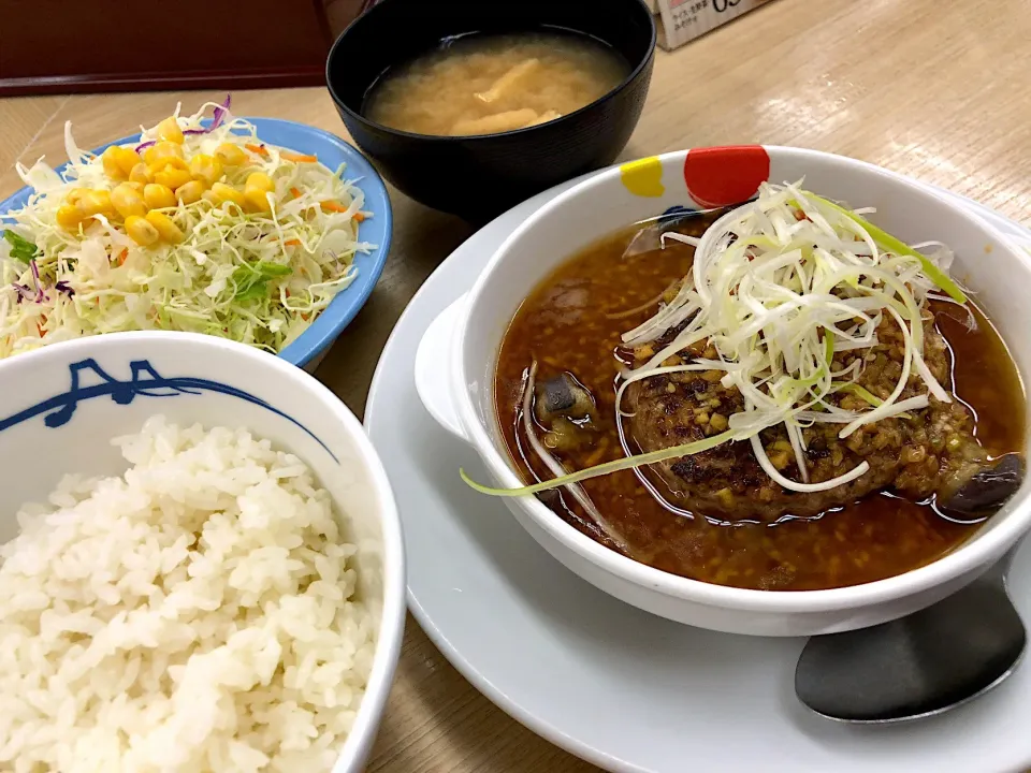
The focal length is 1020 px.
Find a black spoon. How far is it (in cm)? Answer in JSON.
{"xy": [917, 658], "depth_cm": 24.3}
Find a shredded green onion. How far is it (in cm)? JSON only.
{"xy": [605, 468], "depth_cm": 25.8}
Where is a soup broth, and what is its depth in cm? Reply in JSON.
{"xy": [495, 84], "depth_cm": 42.3}
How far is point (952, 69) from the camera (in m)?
0.42
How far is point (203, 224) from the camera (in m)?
0.37
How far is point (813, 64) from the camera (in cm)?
44.0
